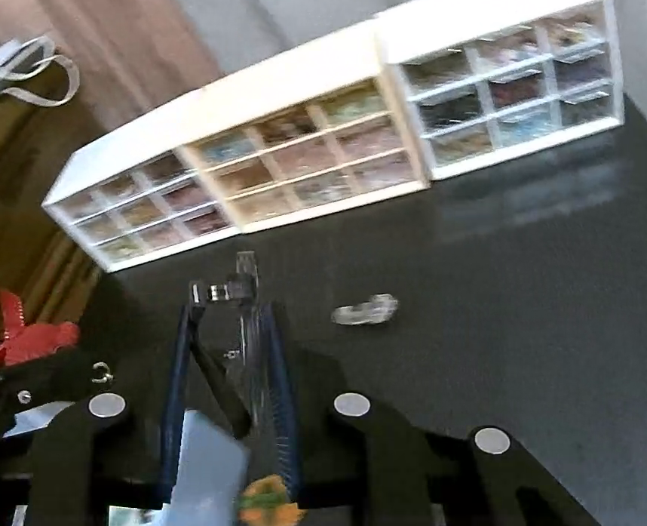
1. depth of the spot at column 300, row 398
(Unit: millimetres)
89
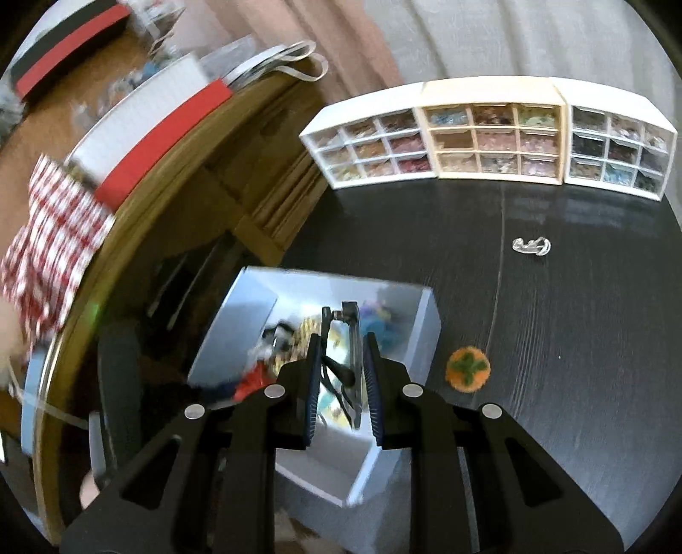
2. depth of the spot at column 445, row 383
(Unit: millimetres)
194
